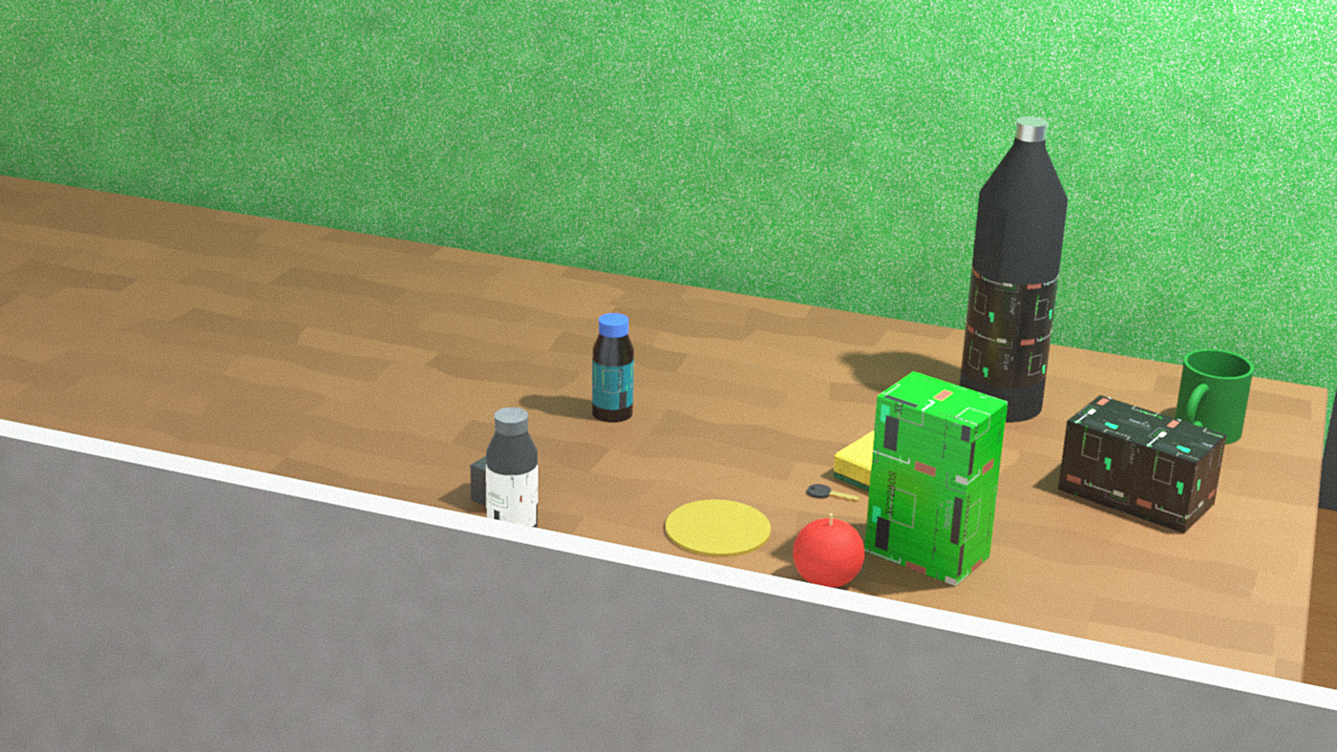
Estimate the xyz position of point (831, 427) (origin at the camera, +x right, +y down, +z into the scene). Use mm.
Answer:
(166, 52, 1986)

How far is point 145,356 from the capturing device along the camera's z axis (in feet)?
6.864

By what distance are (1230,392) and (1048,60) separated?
416 millimetres

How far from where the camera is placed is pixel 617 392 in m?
1.967

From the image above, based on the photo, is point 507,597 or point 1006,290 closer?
point 507,597

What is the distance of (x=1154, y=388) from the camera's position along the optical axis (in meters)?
2.084

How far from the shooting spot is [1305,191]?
2.061 m

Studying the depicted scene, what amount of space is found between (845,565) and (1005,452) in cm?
33.3

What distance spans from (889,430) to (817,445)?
252 millimetres

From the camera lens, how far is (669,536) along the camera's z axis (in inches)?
70.02

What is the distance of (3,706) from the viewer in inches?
59.68

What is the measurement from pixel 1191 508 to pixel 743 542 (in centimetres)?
42.0

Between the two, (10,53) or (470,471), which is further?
(10,53)

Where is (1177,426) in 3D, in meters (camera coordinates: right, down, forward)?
(0.483, 0.048, 1.841)

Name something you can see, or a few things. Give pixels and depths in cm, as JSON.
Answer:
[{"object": "key", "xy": [827, 492], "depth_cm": 185.7}]

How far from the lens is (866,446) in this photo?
189.5 cm

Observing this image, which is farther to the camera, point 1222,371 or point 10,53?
point 10,53

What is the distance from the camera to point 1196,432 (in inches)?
72.03
